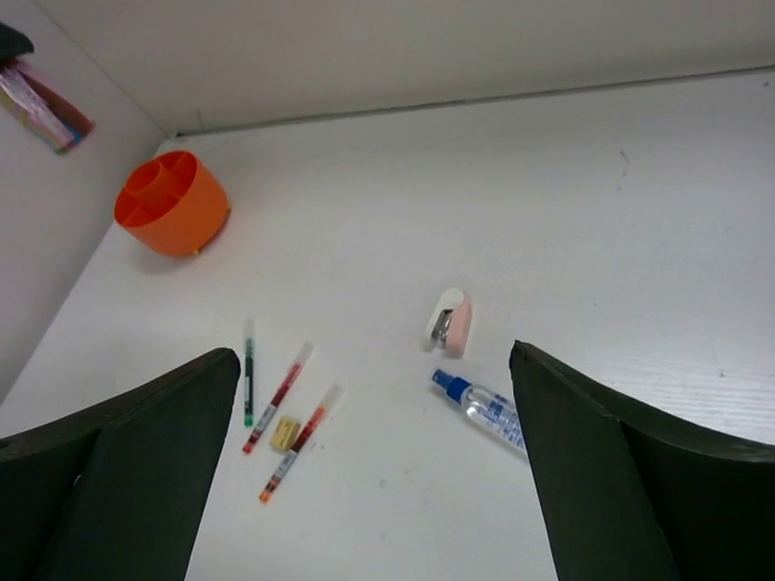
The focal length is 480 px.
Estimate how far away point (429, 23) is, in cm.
63.8
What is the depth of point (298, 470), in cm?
50.1
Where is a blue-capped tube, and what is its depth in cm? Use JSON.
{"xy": [484, 409], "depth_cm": 45.1}
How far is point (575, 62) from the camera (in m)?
0.634
